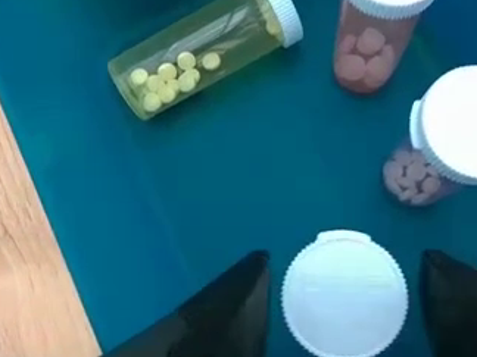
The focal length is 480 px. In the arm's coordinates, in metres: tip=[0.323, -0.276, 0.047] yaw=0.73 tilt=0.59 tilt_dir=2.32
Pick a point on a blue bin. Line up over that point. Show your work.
Blue bin: pixel (212, 182)
Where the gripper would land: (343, 267)
Gap right in the image ≈ -0.041 m
Gap up in the image ≈ 0.032 m
Image right, in the arm's axes = (cos(yaw), sin(yaw)) = (cos(0.73), sin(0.73)) = (0.745, 0.667)
Image up, in the arm's axes = (-sin(yaw), cos(yaw)) = (-0.667, 0.745)
Move = gap right · image right + gap up · image up = -0.041 · (0.745, 0.667) + 0.032 · (-0.667, 0.745) = (-0.052, -0.004) m
New position = tip + move = (0.323, -0.276) + (-0.052, -0.004) = (0.271, -0.280) m
Length of the move = √((-0.052)² + (-0.004)²) = 0.052 m
Already lined up (within 0.02 m)? 0.052 ≥ 0.02, so no
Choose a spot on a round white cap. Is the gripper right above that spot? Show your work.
Round white cap: pixel (343, 284)
Where the gripper would land: (343, 267)
Gap right in the image ≈ -0.001 m
Gap up in the image ≈ -0.004 m
Image right, in the arm's axes = (cos(yaw), sin(yaw)) = (cos(0.73), sin(0.73)) = (0.745, 0.667)
Image up, in the arm's axes = (-sin(yaw), cos(yaw)) = (-0.667, 0.745)
Move = gap right · image right + gap up · image up = -0.001 · (0.745, 0.667) + (-0.004) · (-0.667, 0.745) = (0.002, -0.004) m
New position = tip + move = (0.323, -0.276) + (0.002, -0.004) = (0.325, -0.280) m
Length of the move = √(0.002² + (-0.004)²) = 0.004 m
Lined up (within 0.02 m)? 0.004 < 0.02, so yes
